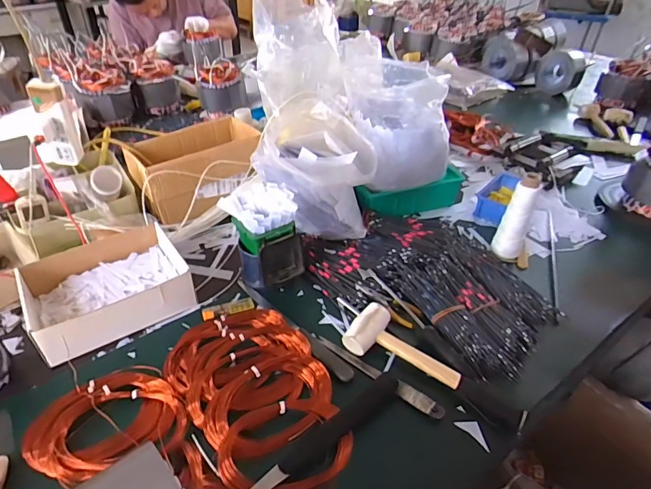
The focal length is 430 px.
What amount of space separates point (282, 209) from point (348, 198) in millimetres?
178

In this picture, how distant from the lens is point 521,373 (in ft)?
2.055

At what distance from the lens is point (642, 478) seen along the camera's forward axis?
2.996ft

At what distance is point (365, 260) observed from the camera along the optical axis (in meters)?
0.794

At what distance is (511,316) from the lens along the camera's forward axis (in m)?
0.700

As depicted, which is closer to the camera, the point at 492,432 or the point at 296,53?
the point at 492,432

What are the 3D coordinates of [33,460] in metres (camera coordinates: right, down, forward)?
(-0.357, 0.264, 0.494)

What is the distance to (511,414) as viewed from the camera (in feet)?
1.885

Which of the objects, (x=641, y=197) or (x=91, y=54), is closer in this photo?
(x=641, y=197)

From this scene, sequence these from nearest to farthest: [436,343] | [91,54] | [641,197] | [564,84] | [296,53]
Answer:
[436,343]
[296,53]
[641,197]
[91,54]
[564,84]

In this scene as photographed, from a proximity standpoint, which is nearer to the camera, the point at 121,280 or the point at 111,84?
the point at 121,280

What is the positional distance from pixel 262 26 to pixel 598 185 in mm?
922

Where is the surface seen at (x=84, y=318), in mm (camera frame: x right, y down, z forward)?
(-367, 114, 626)

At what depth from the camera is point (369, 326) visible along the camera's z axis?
2.128ft

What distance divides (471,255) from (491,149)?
0.519 meters

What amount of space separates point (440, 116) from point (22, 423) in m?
0.840

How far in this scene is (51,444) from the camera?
1.637 ft

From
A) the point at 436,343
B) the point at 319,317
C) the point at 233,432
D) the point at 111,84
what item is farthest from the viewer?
the point at 111,84

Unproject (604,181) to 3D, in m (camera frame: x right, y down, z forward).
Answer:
(0.712, -0.159, 1.133)

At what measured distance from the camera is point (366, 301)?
2.403ft

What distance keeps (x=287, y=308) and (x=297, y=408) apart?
205mm

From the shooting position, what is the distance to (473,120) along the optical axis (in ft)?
4.375

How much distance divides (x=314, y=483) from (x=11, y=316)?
573 millimetres
